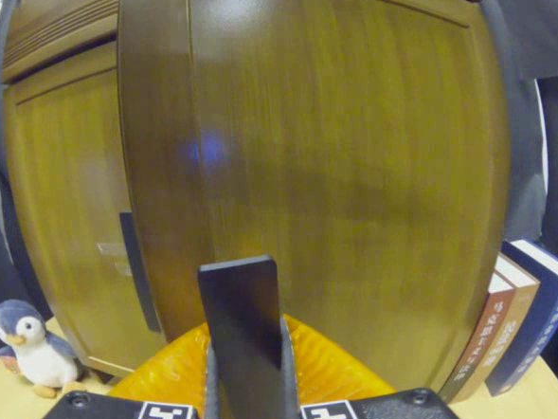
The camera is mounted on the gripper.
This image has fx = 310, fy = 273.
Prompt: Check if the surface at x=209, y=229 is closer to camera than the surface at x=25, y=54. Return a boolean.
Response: true

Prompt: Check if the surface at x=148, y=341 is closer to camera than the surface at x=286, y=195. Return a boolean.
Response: false

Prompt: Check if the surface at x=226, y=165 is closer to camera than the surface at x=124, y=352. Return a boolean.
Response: true

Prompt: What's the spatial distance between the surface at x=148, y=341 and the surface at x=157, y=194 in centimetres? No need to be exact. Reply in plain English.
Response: About 29 cm apart.

